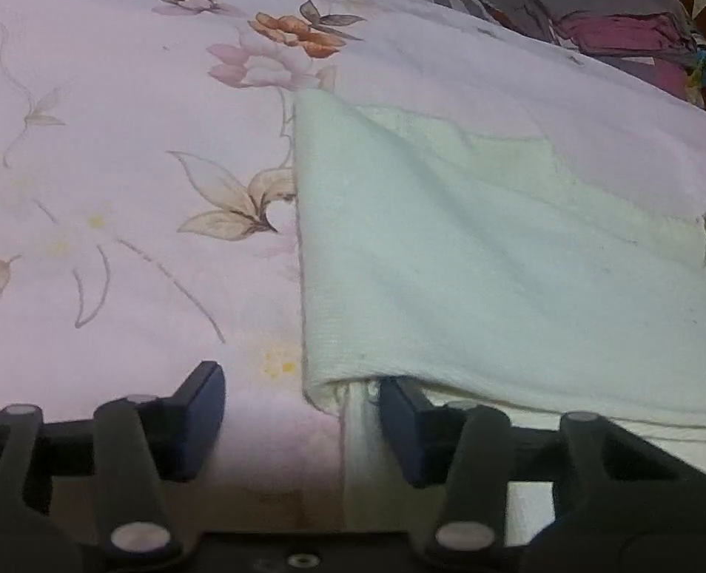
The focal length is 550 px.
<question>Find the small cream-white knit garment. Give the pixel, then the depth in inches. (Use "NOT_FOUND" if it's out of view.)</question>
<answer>x=503, y=265, 8.8 inches</answer>
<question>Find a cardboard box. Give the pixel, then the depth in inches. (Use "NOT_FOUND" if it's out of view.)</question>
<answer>NOT_FOUND</answer>
